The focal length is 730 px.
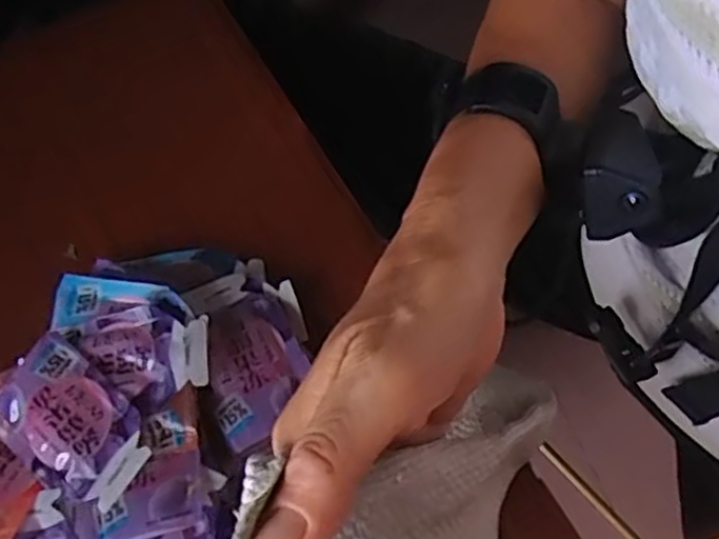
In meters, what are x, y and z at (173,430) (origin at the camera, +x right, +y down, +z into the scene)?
(-0.076, 0.066, 0.304)

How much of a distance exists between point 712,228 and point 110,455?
0.917ft

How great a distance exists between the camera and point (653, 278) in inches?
13.45

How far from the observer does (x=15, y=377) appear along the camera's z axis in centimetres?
32.2

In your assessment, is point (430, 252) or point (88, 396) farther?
point (88, 396)

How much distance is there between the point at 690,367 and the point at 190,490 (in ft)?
0.76

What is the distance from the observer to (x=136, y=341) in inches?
12.60

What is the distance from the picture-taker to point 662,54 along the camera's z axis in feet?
0.87

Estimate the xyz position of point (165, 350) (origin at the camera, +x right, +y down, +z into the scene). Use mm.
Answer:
(-83, 34, 316)

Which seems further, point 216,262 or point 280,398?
point 216,262

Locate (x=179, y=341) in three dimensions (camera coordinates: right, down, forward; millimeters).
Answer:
(-77, 31, 315)

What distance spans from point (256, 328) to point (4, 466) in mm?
117

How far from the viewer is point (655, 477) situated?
72.0 centimetres

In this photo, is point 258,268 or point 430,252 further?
point 258,268

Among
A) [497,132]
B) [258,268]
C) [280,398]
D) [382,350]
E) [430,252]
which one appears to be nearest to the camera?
[382,350]

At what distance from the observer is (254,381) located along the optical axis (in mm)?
317

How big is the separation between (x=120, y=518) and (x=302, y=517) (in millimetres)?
137

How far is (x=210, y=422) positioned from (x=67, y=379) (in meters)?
0.06

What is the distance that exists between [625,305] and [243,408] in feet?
0.65

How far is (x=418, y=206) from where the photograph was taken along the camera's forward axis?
9.75 inches

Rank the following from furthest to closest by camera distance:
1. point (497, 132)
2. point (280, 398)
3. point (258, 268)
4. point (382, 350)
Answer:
point (258, 268) → point (280, 398) → point (497, 132) → point (382, 350)

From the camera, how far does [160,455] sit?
300 mm

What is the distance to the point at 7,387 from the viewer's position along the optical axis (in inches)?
12.66
